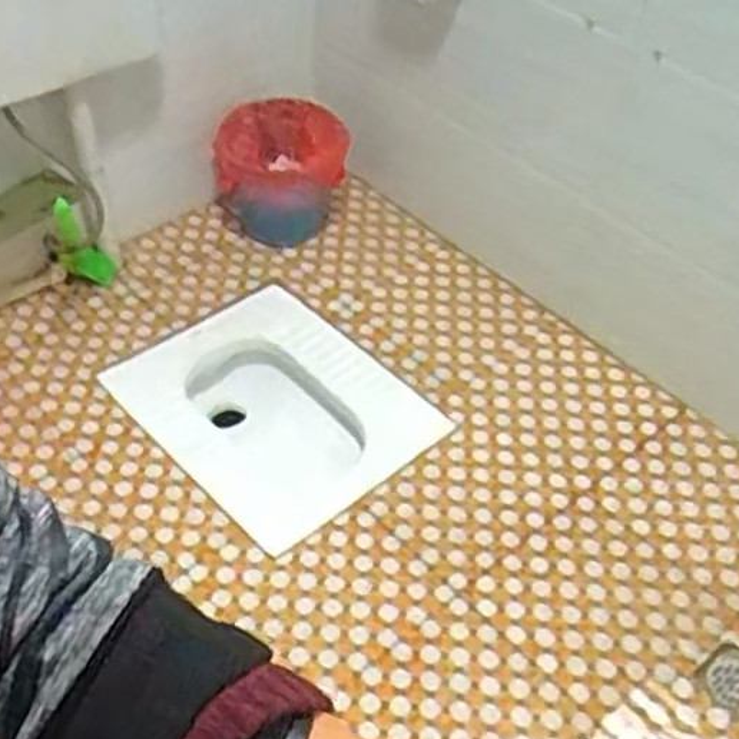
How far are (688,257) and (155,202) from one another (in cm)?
102.8

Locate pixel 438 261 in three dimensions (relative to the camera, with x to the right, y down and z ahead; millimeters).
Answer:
(140, -221, 2083)

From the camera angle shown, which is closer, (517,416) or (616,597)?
(616,597)

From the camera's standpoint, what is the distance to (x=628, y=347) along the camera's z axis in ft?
6.395

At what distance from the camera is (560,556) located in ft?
5.270

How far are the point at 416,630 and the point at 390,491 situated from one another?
0.860 feet

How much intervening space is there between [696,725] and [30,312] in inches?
52.48

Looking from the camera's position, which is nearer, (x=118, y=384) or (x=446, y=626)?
(x=446, y=626)

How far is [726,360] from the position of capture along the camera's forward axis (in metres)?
1.778

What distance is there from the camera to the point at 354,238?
212.1cm

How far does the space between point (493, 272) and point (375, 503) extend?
2.039 ft

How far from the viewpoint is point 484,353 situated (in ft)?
6.209

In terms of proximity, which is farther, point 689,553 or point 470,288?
point 470,288

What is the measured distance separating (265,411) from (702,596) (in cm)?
84.0

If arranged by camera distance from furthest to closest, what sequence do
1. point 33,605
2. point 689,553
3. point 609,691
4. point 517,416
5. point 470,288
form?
point 470,288
point 517,416
point 689,553
point 609,691
point 33,605

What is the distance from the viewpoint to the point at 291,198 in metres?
2.060

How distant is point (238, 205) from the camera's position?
7.042 ft

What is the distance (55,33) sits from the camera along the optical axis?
158.4 cm

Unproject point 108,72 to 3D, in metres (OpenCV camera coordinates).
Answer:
(-0.455, -0.515, 1.737)

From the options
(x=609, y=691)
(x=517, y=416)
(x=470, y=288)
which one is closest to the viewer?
(x=609, y=691)

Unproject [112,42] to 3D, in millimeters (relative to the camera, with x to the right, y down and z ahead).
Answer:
(-434, -551, 1688)

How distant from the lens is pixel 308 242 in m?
2.116

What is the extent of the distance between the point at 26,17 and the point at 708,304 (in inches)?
47.50
